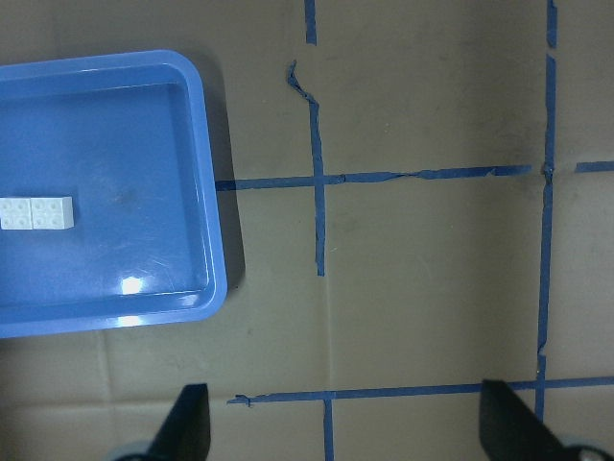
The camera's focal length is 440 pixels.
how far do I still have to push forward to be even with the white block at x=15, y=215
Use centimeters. Approximately 29.3 centimetres
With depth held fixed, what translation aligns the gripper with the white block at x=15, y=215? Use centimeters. Left: 31.0 centimetres, up: 4.6 centimetres
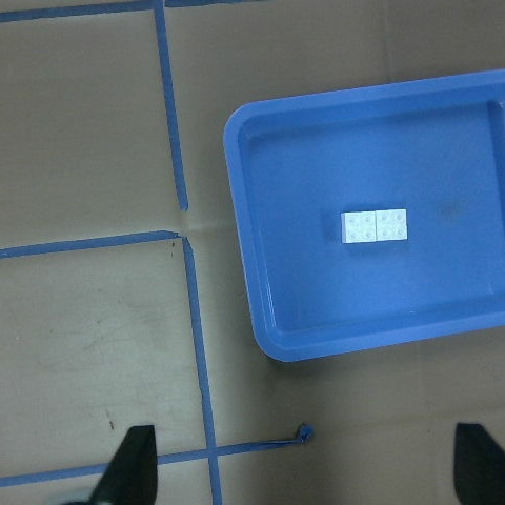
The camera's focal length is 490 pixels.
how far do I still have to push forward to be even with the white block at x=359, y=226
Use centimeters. Approximately 35.8 centimetres
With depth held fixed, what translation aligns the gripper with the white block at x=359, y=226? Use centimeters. Right: 8.1 centimetres, up: 4.9 centimetres
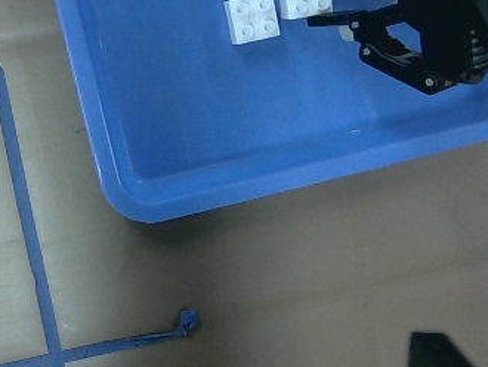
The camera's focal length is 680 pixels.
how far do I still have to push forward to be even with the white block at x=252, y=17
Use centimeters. Approximately 33.8 centimetres
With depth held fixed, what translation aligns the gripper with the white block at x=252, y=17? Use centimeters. Right: 6.1 centimetres, up: 7.8 centimetres
